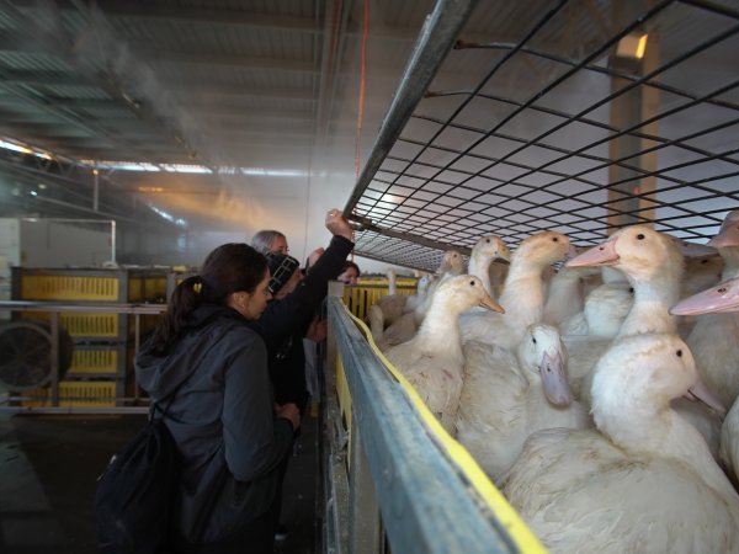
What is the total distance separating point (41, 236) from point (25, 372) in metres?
3.87

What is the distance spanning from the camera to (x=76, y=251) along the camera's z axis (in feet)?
24.8

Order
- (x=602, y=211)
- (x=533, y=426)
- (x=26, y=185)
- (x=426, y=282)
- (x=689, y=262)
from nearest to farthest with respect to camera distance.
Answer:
(x=533, y=426), (x=689, y=262), (x=426, y=282), (x=602, y=211), (x=26, y=185)

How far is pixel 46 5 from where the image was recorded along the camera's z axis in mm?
3814

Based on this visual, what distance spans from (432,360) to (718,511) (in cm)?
87

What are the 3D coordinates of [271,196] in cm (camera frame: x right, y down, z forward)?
(-349, -286, 1393)

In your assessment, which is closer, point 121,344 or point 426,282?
point 426,282

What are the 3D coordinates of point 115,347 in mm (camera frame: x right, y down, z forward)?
(-2580, 719, 3911)

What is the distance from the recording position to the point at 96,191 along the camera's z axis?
10.7 m

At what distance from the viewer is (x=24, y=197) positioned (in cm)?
963

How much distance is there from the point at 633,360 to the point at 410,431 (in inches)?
35.1

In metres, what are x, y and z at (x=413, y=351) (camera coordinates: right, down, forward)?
(0.18, 0.31, 1.67)

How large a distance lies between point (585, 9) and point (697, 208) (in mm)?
2133

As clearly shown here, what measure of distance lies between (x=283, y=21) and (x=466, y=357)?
462cm

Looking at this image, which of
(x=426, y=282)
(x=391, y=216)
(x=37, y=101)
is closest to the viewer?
(x=391, y=216)

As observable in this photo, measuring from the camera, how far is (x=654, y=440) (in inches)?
37.2

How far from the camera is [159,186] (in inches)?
534

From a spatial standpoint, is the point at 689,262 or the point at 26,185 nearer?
the point at 689,262

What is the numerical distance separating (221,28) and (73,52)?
1.65 m

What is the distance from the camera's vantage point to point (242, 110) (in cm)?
744

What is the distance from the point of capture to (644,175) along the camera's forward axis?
3.45 feet

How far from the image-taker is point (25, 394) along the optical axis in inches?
155

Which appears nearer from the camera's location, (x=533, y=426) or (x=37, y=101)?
(x=533, y=426)
